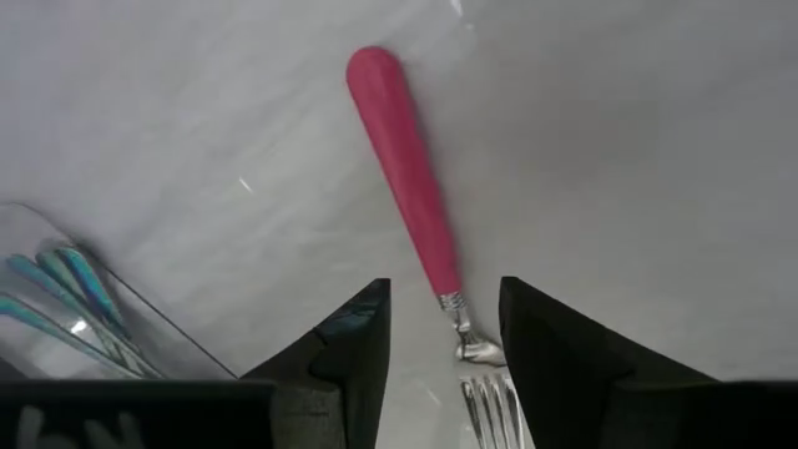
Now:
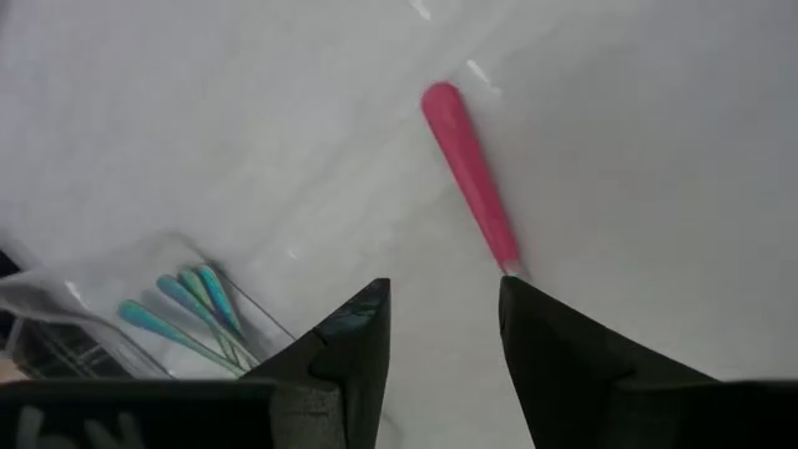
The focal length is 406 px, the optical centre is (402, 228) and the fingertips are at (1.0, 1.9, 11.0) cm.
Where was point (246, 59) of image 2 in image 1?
out of view
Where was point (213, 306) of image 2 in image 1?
[86, 295]
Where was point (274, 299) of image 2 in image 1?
[164, 293]
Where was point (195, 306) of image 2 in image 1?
[60, 294]
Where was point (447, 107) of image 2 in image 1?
[379, 84]
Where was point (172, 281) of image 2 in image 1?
[28, 263]
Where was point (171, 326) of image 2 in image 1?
[40, 316]
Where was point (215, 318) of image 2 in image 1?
[88, 310]
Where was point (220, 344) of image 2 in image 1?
[100, 341]
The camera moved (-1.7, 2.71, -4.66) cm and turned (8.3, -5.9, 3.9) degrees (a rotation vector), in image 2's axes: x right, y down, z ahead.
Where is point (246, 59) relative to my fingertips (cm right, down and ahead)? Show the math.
Match in image 1: out of view, so can't triangulate
Depth: about 21.2 cm
Right of the camera = (x - centre x) * depth / focal length = (246 - 402) * 21.2 / 406 = -8.1 cm
Down from the camera = (y - centre y) * depth / focal length = (59 - 228) * 21.2 / 406 = -8.8 cm
Offset = (right, down, depth) - fingertips = (-8.1, -8.8, 21.2) - (1.0, 1.9, 11.0) = (-9.1, -10.7, 10.2) cm
If I closed now, would that point be between the fingertips? no
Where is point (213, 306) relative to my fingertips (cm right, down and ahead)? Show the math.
Match in image 1: (86, 295)
Lens distortion: small
Corrected for the turn = (86, 295) rotated by (-8.3, 5.9, -3.9) degrees = (145, 370)
Disparity in x = 145 - 213 = -68 px
Pixels from centre = 145 - 402 = -257 px
Depth = (focal length * move right - pixels from centre * move ahead) / disparity = (406 * (-1.7) - (-257) * (-4.66)) / (-68) = (-690.2 - 1197.62) / (-68) = -1887.82 / (-68) = 27.8 cm
Right of the camera = (x - centre x) * depth / focal length = (213 - 402) * 27.8 / 406 = -12.9 cm
Down from the camera = (y - centre y) * depth / focal length = (306 - 228) * 27.8 / 406 = 5.3 cm
Offset = (right, down, depth) - fingertips = (-12.9, 5.3, 27.8) - (1.0, 1.9, 11.0) = (-13.9, 3.4, 16.8) cm
If I closed now, would that point be between the fingertips? no
